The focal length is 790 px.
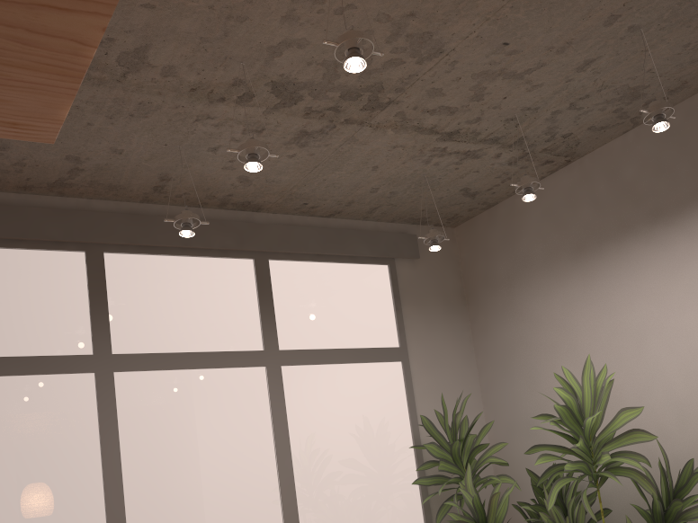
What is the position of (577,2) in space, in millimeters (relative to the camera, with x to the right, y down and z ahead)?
(927, -1044, 3337)

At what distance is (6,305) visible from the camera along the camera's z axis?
13.9 ft

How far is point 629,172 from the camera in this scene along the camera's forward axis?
4.64 meters

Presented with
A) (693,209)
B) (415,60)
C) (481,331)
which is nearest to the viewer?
(415,60)

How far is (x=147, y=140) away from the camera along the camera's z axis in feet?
13.3

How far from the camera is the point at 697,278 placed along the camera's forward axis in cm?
420

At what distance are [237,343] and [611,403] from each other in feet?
7.48

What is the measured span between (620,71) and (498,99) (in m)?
0.59

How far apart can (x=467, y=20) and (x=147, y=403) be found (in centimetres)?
262

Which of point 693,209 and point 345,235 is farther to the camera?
point 345,235

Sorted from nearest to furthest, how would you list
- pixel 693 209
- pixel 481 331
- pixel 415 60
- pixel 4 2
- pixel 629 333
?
pixel 4 2 < pixel 415 60 < pixel 693 209 < pixel 629 333 < pixel 481 331

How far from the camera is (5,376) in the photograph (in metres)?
4.11

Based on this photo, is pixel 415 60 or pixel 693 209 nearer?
pixel 415 60

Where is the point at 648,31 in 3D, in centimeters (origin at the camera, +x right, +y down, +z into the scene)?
(133, -101, 363)

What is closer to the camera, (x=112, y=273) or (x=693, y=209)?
(x=693, y=209)

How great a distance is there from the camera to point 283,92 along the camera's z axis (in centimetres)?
375

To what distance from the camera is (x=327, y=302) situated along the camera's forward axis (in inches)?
206

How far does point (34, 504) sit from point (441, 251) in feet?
10.6

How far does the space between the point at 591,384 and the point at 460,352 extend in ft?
5.71

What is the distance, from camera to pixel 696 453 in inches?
162

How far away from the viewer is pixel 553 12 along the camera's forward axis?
11.1 feet

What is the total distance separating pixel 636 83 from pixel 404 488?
280cm

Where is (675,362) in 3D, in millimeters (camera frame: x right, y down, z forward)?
(1797, 552, 4273)
